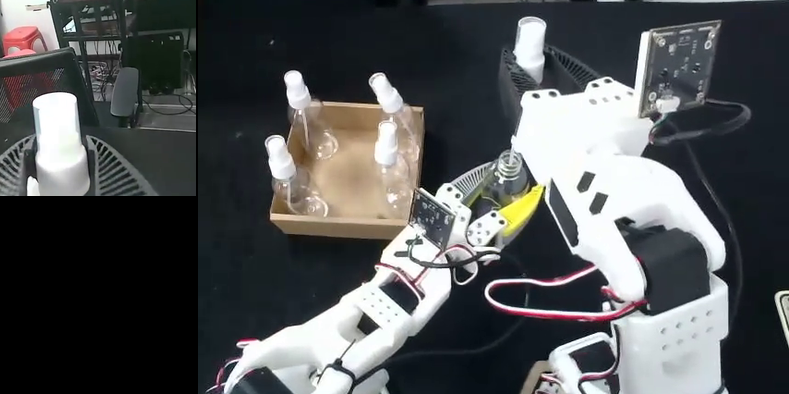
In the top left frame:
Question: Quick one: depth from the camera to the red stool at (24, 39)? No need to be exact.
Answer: Close to 79 inches.

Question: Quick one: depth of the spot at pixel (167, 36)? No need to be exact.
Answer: Close to 68 inches.

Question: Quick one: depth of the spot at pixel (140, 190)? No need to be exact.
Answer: Close to 4 inches.

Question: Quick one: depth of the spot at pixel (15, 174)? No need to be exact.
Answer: Close to 4 inches.

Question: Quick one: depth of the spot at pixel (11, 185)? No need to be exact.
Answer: Close to 4 inches.

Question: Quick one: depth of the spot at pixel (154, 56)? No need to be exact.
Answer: Close to 70 inches.

